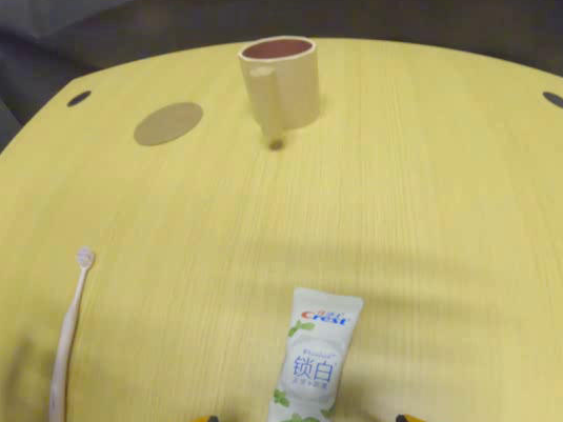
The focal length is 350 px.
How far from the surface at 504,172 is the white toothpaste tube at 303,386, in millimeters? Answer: About 292 mm.
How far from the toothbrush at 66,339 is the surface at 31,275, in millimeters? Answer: About 115 mm.
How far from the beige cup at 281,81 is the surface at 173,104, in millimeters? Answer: About 187 mm.
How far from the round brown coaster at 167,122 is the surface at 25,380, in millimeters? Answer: About 362 mm.
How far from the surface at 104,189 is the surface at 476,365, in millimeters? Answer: About 392 mm.
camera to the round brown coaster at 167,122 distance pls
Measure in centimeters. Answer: About 40.3 cm.
